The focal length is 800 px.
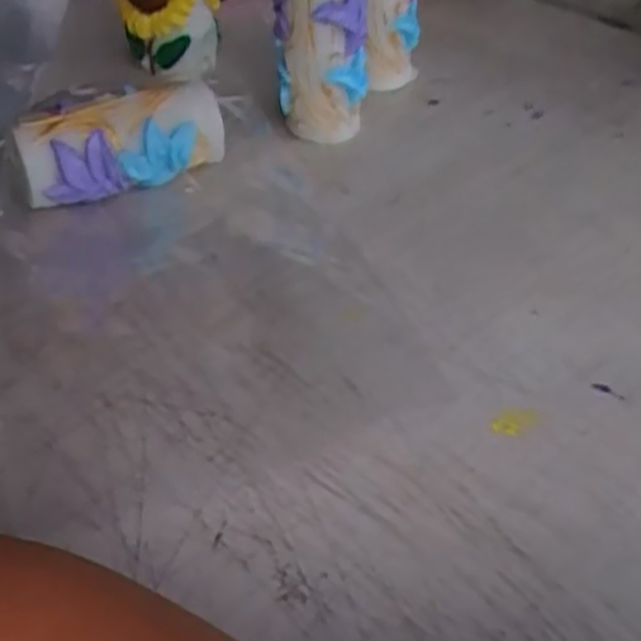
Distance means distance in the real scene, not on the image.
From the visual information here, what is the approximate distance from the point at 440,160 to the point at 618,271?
0.130m

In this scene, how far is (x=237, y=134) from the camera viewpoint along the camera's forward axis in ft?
1.621

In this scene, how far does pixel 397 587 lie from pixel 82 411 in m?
0.150

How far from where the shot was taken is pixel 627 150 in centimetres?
51.6

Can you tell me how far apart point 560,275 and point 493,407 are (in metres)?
0.108

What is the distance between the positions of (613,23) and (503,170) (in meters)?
0.262

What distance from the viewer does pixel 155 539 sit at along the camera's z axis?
0.300 metres

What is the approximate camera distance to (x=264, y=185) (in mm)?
464

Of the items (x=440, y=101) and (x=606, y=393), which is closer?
(x=606, y=393)

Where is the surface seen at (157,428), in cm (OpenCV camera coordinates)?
(-6.9, 4.6, 33.6)

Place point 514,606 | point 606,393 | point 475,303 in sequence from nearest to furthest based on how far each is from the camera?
point 514,606 < point 606,393 < point 475,303

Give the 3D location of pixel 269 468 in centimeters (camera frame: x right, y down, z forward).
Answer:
(-2.1, 6.0, 32.3)

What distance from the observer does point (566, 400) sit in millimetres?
360

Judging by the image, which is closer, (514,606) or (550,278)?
(514,606)

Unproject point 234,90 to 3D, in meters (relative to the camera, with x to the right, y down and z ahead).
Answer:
(-0.054, -0.144, 0.507)

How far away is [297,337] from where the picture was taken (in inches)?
14.96

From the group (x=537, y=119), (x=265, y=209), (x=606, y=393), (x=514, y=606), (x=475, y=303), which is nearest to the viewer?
(x=514, y=606)

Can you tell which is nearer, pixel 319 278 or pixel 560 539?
pixel 560 539

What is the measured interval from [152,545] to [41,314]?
139 mm

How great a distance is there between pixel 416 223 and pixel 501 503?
187 mm

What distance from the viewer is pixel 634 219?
46.2cm

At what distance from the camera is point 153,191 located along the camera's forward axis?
0.457 meters

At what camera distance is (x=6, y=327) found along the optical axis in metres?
0.374
